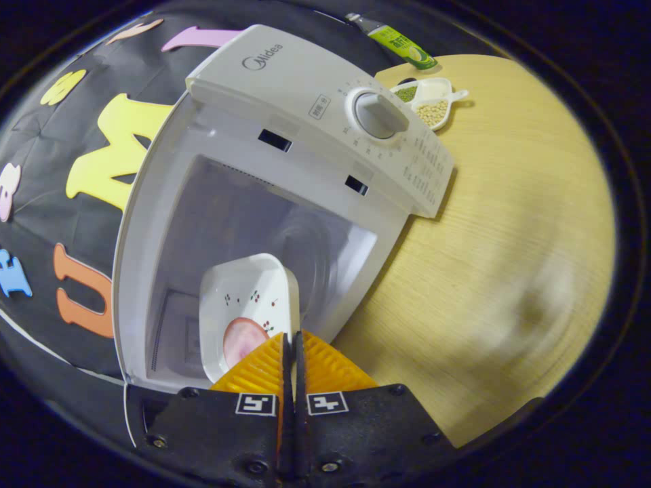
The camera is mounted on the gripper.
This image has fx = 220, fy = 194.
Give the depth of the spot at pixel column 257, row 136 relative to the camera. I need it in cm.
12 cm or so.

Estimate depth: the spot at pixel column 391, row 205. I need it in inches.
Its depth is about 8 in.

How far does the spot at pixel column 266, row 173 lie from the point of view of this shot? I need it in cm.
Approximately 14 cm.

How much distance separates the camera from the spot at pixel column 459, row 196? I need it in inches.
About 8 in from the camera.

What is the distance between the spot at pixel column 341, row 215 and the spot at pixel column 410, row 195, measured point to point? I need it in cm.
Around 6 cm, point to point.

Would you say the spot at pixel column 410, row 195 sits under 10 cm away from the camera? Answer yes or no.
no

